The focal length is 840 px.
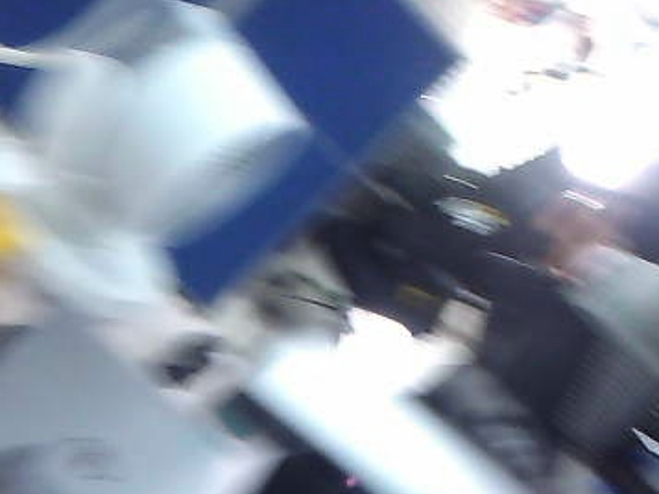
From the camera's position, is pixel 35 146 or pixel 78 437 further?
pixel 35 146

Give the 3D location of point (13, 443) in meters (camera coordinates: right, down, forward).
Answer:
(-0.233, 0.145, 0.604)

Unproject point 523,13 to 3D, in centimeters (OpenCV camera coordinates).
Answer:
(91.0, -109.9, 407.6)

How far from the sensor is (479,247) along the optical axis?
323.3 centimetres

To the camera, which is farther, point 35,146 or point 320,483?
point 35,146

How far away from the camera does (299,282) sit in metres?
3.44

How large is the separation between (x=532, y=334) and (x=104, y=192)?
258.8cm

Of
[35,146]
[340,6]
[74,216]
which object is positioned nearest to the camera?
[35,146]

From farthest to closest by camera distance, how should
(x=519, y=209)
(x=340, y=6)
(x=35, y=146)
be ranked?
(x=519, y=209) → (x=340, y=6) → (x=35, y=146)

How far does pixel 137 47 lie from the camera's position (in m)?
0.74

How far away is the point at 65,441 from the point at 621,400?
375.0 cm

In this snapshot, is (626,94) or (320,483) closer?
(320,483)

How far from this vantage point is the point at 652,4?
397.0 cm

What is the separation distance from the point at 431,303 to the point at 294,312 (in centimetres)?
56.2

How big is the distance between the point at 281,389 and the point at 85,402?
575 millimetres

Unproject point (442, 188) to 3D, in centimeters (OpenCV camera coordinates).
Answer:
(43.3, -22.4, 327.7)

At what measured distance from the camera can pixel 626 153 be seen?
4.05 m

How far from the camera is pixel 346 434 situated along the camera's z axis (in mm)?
174

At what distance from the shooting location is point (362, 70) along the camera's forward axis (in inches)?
96.19

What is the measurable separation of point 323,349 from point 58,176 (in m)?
0.64

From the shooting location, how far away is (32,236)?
0.78 m

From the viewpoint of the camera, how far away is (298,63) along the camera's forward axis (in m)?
2.46

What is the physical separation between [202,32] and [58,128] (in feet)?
0.51
